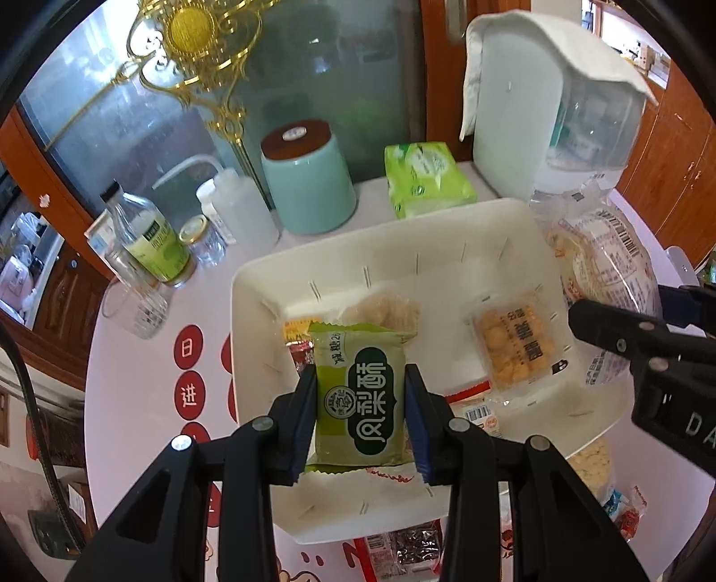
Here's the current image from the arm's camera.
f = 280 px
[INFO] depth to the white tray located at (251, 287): 0.262 m.
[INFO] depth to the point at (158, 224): 0.290 m.
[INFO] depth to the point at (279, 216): 0.358 m.
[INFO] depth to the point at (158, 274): 0.329 m.
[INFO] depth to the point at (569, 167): 0.230 m.
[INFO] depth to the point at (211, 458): 0.063 m.
